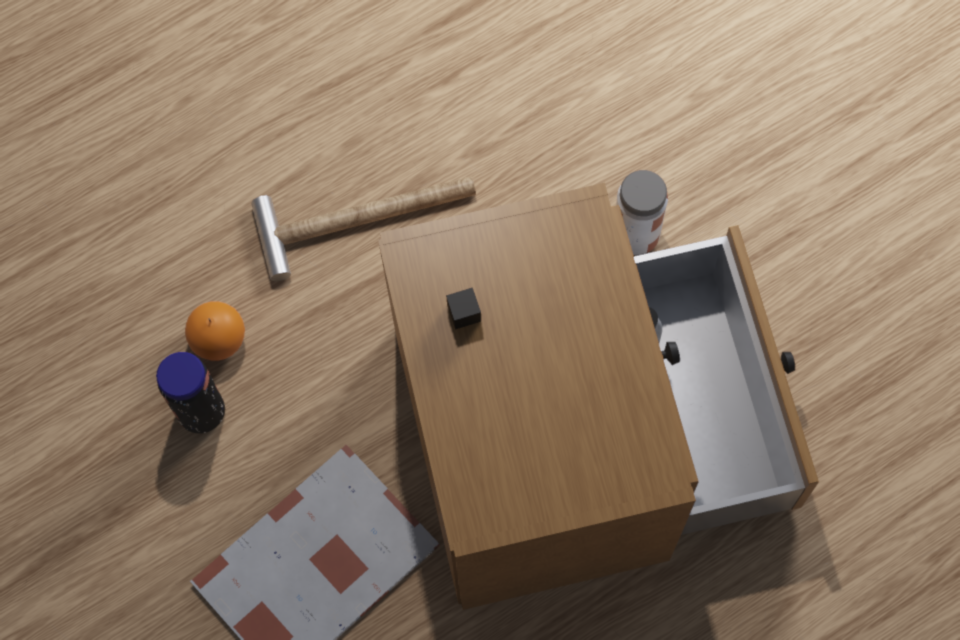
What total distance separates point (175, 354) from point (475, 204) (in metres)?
0.456

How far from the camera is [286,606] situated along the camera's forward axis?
78.82 inches

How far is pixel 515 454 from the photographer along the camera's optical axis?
1760 millimetres

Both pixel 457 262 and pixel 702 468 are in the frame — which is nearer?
pixel 457 262

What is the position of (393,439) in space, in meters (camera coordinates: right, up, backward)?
(-0.107, -0.148, -2.080)

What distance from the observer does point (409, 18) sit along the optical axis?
2.282 meters

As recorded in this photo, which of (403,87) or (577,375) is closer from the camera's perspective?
(577,375)

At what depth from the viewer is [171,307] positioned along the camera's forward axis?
2144mm

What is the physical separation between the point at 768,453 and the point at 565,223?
0.419m

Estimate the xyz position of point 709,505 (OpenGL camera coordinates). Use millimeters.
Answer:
(263, -212, -1926)

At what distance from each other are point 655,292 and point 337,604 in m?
0.554

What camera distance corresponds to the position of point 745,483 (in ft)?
6.680

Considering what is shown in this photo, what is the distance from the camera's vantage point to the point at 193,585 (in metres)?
2.022

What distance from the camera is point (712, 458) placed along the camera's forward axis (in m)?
2.047

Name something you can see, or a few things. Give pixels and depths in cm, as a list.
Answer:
- hammer (343, 219): 215.6 cm
- jar (190, 392): 194.9 cm

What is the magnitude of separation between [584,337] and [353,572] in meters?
0.441

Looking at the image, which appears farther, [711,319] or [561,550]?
[711,319]

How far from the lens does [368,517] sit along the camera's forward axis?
2037 millimetres
